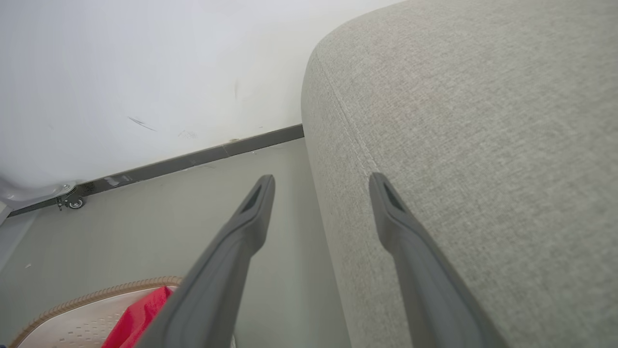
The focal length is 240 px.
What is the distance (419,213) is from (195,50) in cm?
56.1

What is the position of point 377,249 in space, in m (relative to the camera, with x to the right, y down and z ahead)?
(0.037, 0.040, 0.127)

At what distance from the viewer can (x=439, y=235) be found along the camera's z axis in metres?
0.10

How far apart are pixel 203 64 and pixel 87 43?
220 millimetres

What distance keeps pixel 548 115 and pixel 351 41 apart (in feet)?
0.57

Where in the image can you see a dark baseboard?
(192, 160)

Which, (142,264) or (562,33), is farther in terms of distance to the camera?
(142,264)

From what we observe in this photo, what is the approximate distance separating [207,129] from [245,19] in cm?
29.6

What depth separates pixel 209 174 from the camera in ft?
2.22

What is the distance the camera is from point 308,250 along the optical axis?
1.545 ft

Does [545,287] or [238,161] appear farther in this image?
[238,161]

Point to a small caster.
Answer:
[74, 203]

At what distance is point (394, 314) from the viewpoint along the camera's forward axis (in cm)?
11.0

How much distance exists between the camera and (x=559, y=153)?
92mm

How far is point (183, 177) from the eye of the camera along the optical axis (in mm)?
692

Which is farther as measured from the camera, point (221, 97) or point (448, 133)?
point (221, 97)

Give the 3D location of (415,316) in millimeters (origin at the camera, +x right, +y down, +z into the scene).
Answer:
(29, 38, 63)

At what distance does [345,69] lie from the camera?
20.7 centimetres

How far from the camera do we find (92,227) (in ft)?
2.07

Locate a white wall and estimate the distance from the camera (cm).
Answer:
[144, 58], 49.8 cm
